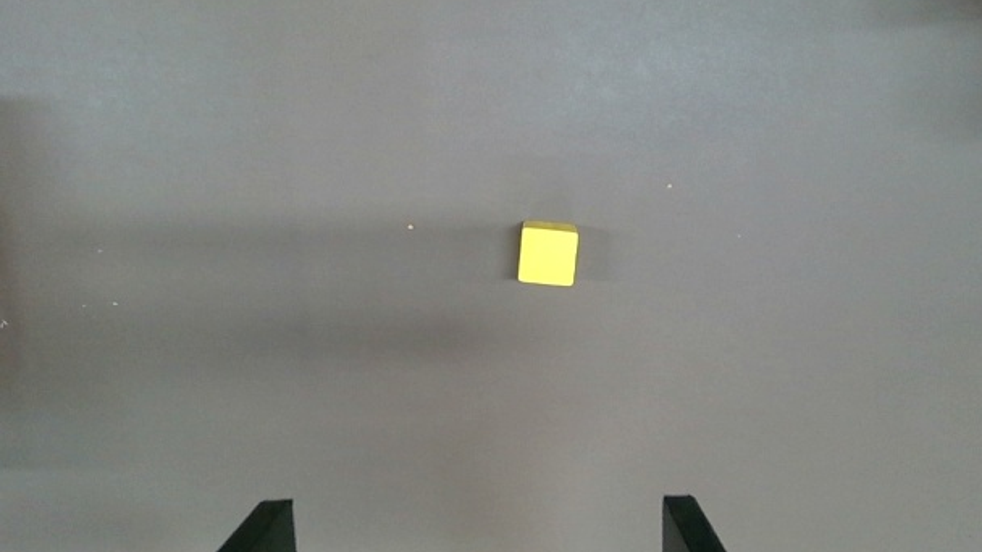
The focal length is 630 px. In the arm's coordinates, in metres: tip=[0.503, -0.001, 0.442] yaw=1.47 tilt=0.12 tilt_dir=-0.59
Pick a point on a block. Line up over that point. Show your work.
Block: pixel (546, 242)
Where the gripper would land: (530, 248)
Offset right in the picture ~ 0.015 m
Offset up in the picture ~ 0.004 m
Picture right, in the arm's axes = (cos(yaw), sin(yaw)) = (cos(1.47), sin(1.47)) = (0.101, 0.995)
Picture up, in the arm's axes = (-sin(yaw), cos(yaw)) = (-0.995, 0.101)
Move = offset right * picture right + offset up * picture up = 0.015 * (0.101, 0.995) + 0.004 * (-0.995, 0.101) = (-0.002, 0.015) m
Target = tip + move = (0.503, -0.001) + (-0.002, 0.015) = (0.501, 0.014) m
Distance to move = sqrt((-0.002)**2 + 0.015**2) = 0.015 m
Lined up before moving (within 0.02 m)? 0.015 < 0.02, so yes
